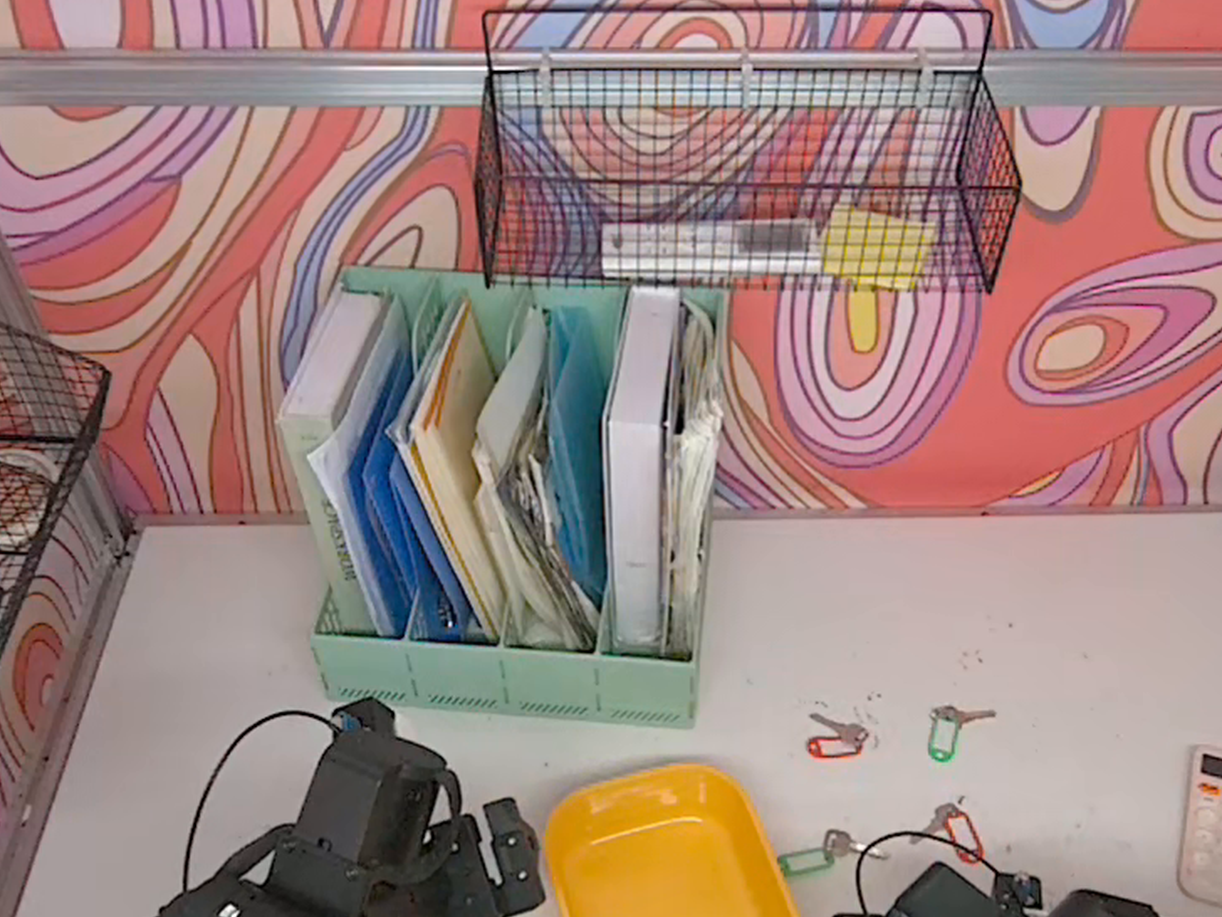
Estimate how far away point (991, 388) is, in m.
1.159
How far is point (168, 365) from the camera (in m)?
1.128
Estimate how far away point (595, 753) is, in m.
1.066
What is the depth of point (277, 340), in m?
1.110
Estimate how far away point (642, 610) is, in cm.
106.7
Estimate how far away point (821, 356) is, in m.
1.135
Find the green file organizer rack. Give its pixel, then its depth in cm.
(353, 662), 104.7 cm
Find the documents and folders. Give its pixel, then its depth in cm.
(484, 476), 94.6 cm
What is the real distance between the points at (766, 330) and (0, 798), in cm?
79.0
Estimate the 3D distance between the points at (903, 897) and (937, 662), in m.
0.445
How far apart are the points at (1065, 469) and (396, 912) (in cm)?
87.0
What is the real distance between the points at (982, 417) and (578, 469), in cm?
43.0
